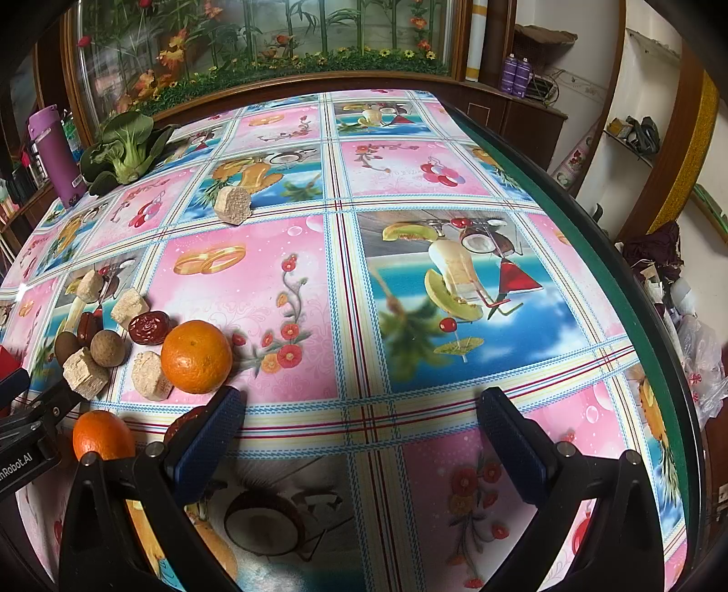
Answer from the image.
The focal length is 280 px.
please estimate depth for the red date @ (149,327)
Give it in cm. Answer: 11.4
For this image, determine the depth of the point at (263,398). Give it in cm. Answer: 11.1
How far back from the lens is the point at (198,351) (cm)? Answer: 9.7
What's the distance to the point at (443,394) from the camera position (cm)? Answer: 11.3
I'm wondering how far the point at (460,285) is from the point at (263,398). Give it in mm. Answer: 116
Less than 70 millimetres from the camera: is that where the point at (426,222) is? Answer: No
